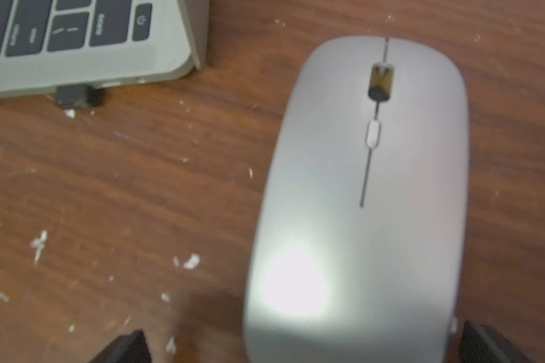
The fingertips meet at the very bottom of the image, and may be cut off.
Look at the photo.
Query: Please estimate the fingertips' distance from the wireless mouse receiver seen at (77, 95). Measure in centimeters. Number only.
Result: 12.0
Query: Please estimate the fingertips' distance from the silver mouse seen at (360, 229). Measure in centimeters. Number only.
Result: 3.7
